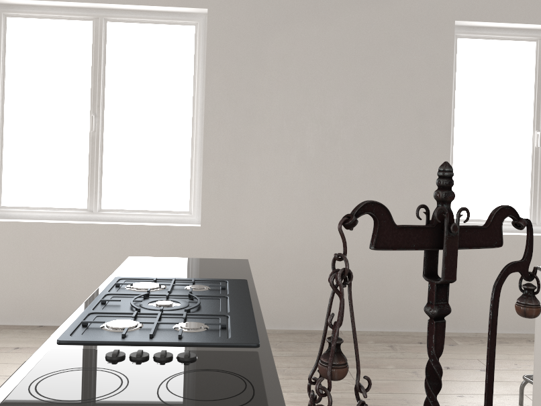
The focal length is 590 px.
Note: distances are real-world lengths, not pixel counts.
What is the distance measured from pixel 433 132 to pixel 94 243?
2919 mm

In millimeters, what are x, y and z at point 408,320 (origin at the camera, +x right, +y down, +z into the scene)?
(1147, 974, 5030)

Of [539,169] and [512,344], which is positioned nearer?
[512,344]

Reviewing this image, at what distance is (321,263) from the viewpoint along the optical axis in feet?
16.2

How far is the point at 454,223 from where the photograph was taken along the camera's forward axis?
0.80 m

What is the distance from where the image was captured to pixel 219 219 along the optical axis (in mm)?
4843

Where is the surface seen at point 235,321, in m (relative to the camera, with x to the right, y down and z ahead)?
(-0.10, 0.35, 1.76)

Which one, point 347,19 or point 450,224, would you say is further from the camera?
point 347,19

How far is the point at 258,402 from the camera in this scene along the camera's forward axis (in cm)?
118

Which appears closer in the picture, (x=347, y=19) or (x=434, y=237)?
(x=434, y=237)

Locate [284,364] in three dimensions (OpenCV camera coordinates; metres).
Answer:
(0.09, 1.09, 4.09)

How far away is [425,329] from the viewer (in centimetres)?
505

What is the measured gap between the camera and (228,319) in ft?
5.89

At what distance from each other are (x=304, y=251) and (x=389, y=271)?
2.40 ft

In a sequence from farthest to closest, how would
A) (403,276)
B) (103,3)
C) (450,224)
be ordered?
(403,276)
(103,3)
(450,224)

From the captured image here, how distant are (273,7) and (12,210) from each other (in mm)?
2718

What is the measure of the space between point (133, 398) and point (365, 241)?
3927 mm

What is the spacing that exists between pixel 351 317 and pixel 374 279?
4.35 metres

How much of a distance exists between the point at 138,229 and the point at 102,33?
5.39 ft

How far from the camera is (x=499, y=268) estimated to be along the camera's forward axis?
16.6 ft

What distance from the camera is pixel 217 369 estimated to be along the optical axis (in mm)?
1354

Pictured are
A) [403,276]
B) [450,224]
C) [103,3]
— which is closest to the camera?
[450,224]

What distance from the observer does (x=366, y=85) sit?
4.86 metres
